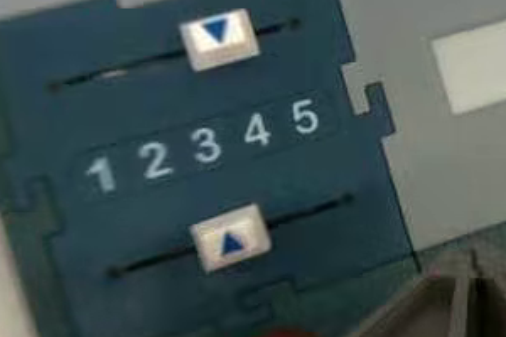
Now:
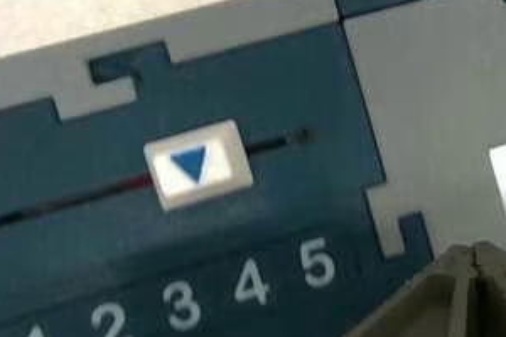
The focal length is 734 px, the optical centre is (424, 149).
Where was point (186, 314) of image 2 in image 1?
[209, 151]
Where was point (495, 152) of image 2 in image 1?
[435, 42]
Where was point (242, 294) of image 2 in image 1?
[250, 137]
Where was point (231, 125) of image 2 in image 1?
[244, 11]
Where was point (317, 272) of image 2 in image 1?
[305, 123]
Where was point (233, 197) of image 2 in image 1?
[246, 63]
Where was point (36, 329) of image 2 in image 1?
[100, 159]
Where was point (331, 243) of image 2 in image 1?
[315, 103]
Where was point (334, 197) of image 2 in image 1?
[317, 70]
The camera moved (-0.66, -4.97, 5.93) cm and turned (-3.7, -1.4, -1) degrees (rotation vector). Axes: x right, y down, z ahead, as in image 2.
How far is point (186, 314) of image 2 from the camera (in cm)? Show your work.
In image 1: (209, 151)
Lens distortion: small
Without the rotation = (209, 151) rotated by (3.7, 1.4, 1) degrees = (228, 100)
Shift in y = 100 - 314 = -214 px
Pixels from centre = 100 - 149 = -49 px
Depth = (focal length * move down - pixels from centre * move ahead) / shift = (734 * (-4.97) - (-49) * 5.93) / (-214) = (-3647.98 - (-290.57)) / (-214) = -3357.41 / (-214) = 15.7 cm
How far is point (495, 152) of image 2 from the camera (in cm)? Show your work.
In image 1: (435, 42)
Lens distortion: small
Without the rotation = (435, 42) rotated by (3.7, 1.4, 1) degrees = (455, -7)
Shift in y = -7 - 152 = -159 px
Pixels from centre = -7 - 149 = -156 px
Depth = (focal length * move down - pixels from centre * move ahead) / shift = (734 * (-4.97) - (-156) * 5.93) / (-159) = (-3647.98 - (-925.08)) / (-159) = -2722.9 / (-159) = 17.1 cm
